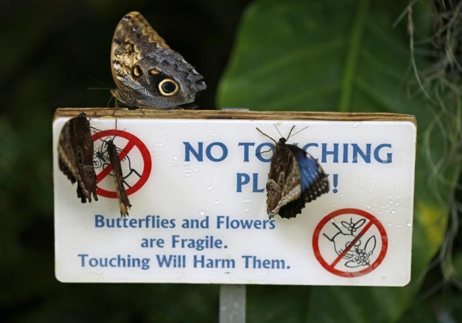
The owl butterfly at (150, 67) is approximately 8.4 centimetres in width.
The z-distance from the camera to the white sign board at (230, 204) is 72.9 centimetres.
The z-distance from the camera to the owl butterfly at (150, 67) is 71.8 centimetres.
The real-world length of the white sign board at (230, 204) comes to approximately 30.2 centimetres.
